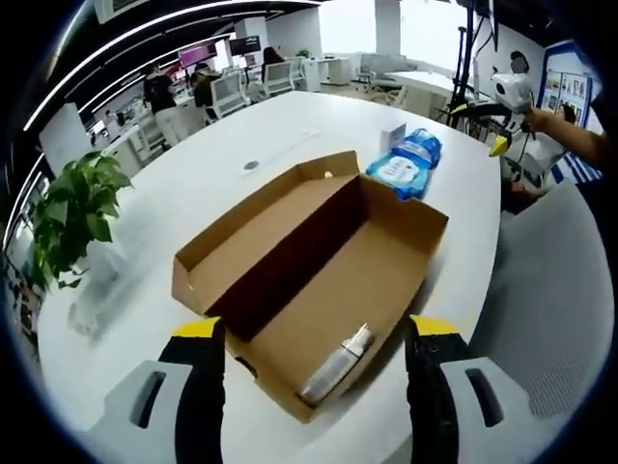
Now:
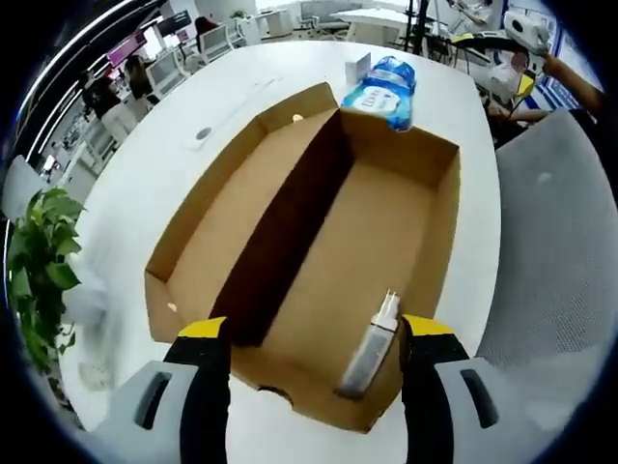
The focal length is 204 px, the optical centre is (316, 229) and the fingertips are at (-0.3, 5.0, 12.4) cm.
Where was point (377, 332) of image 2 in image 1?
[345, 353]
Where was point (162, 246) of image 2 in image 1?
[196, 242]
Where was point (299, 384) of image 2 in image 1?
[269, 374]
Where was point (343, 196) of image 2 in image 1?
[348, 246]
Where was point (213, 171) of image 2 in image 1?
[253, 200]
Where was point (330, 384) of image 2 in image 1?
[294, 388]
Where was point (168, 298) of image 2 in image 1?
[188, 281]
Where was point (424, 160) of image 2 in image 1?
[418, 227]
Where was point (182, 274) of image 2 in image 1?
[205, 268]
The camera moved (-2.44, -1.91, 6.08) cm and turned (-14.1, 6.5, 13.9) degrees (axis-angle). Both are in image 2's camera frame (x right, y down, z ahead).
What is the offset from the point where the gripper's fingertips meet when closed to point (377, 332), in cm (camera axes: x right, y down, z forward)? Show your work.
Match in image 1: (345, 353)
Lens distortion: too large to triangulate
Estimated depth ≈ 17.2 cm
Right of the camera ≈ 5.8 cm
Down from the camera ≈ 9.8 cm
Offset = (right, down, depth) - fingertips = (5.8, 9.8, 17.2) - (-0.3, 5.0, 12.4) = (6.1, 4.8, 4.8) cm
If I closed now, would that point be between the fingertips? no
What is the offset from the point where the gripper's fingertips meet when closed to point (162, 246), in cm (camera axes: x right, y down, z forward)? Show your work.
Match in image 1: (196, 242)
Lens distortion: too large to triangulate
Estimated depth ≈ 21.8 cm
Right of the camera ≈ -20.8 cm
Down from the camera ≈ 2.3 cm
Offset = (right, down, depth) - fingertips = (-20.8, 2.3, 21.8) - (-0.3, 5.0, 12.4) = (-20.5, -2.7, 9.4) cm
If I closed now, would that point be between the fingertips? no
